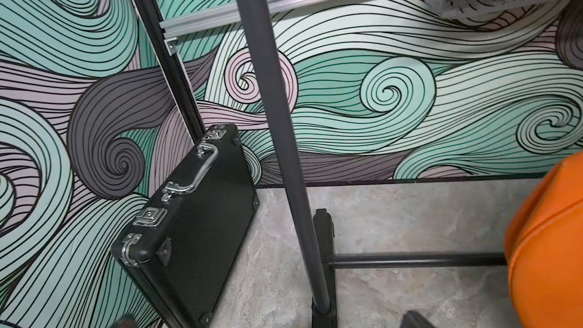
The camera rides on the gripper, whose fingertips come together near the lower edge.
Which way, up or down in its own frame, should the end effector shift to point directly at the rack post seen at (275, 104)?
Up
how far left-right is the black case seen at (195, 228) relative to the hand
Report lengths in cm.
Left: 10.8 cm
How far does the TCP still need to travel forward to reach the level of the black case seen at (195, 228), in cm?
Around 26.4 cm
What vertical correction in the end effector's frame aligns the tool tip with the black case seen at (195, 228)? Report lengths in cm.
Down: 17.8 cm
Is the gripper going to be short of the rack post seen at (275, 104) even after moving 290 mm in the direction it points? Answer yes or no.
No
